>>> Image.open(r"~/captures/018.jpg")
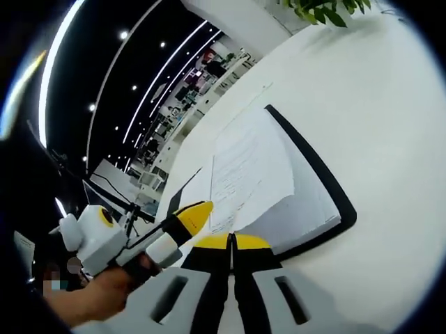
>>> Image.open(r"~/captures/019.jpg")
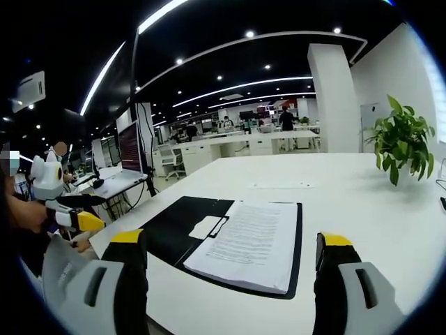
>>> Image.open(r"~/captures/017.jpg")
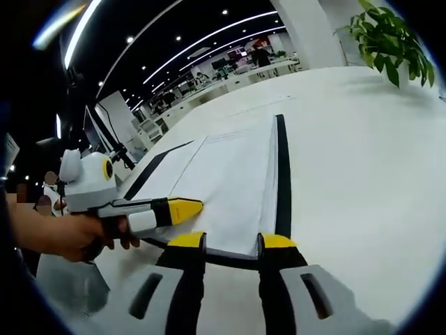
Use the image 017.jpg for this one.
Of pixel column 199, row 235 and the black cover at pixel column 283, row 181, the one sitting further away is the black cover at pixel column 283, row 181.
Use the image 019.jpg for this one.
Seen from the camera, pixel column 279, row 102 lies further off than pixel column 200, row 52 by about 3.376 meters.
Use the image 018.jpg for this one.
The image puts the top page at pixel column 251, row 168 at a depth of 0.237 meters.
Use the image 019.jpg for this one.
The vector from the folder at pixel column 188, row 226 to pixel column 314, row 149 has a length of 4.778 meters.
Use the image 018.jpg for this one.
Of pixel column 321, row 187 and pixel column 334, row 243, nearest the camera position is pixel column 334, row 243.
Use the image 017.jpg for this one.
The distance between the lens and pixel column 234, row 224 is 0.143 meters.
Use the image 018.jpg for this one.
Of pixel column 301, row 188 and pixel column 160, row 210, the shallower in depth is pixel column 301, row 188.
